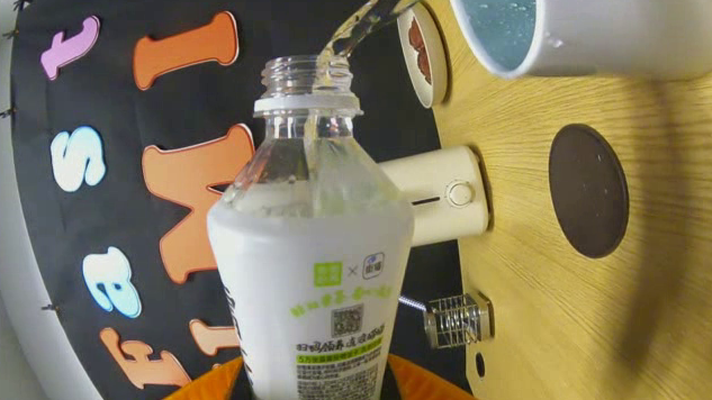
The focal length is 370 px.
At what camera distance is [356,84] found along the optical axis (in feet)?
2.183

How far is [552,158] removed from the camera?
0.249 m

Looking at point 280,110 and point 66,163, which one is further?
point 66,163

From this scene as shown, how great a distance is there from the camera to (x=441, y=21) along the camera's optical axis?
1.352 ft

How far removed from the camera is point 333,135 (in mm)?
96

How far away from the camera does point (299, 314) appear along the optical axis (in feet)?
0.278

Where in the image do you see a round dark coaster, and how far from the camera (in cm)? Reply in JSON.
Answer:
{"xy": [587, 190], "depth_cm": 20.8}

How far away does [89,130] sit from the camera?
75.6 cm

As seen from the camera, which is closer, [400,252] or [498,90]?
[400,252]

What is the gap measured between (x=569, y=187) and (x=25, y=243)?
1587 mm

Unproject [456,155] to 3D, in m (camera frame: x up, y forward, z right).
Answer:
(0.056, 0.396, 0.111)

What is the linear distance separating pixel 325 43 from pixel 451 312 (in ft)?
1.928

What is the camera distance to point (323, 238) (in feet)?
0.261

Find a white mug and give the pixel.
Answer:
(600, 0)

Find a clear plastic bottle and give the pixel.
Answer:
(313, 281)

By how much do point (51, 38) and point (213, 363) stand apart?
122.3 cm

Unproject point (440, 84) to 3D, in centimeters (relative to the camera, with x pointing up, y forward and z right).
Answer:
(16.9, 44.6, 11.1)

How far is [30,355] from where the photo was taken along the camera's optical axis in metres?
1.084

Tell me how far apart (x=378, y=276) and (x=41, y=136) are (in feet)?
3.978

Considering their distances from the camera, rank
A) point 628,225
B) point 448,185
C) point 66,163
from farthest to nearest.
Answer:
point 66,163 > point 448,185 > point 628,225
